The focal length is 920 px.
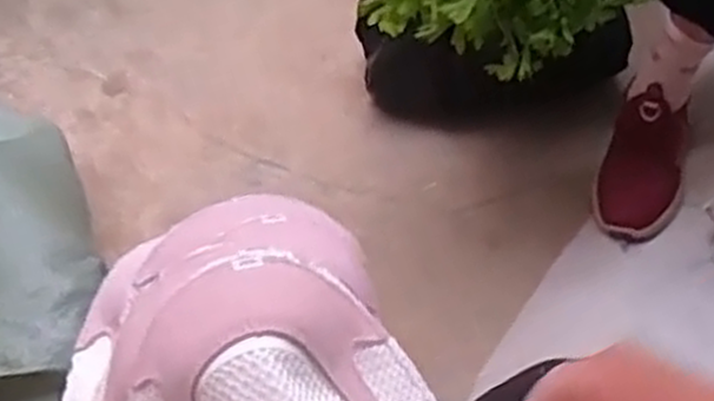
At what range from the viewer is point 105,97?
1.10 m

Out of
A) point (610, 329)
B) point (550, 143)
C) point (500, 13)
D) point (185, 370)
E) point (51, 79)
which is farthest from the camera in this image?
point (51, 79)

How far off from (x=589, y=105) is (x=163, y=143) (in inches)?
19.02

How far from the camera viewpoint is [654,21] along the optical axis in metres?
0.95

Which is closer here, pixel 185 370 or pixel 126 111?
pixel 185 370

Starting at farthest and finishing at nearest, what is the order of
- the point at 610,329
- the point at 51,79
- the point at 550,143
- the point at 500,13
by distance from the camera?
the point at 51,79, the point at 550,143, the point at 610,329, the point at 500,13

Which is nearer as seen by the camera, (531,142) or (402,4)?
(402,4)

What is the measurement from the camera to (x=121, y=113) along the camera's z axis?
1.08 metres

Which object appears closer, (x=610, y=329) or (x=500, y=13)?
(x=500, y=13)

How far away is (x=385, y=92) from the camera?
41.35 inches

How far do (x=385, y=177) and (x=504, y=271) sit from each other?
16.5 centimetres

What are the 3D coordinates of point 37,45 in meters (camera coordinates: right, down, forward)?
(-0.379, -0.187, 1.163)

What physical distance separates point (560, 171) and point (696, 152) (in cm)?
18.0

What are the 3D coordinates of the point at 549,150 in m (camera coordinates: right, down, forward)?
(0.214, -0.056, 1.005)

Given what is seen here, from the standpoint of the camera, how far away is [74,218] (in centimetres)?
82.4

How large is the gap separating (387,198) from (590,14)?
0.29 m

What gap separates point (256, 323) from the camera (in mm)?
312

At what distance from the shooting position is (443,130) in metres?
1.03

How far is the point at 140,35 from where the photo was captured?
1176 millimetres

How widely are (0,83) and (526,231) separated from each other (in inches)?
24.18

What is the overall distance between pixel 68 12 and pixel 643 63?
71.5cm

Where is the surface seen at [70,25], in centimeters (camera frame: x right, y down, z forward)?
(-34.9, -21.7, 118.8)

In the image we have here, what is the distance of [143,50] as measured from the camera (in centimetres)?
115.8
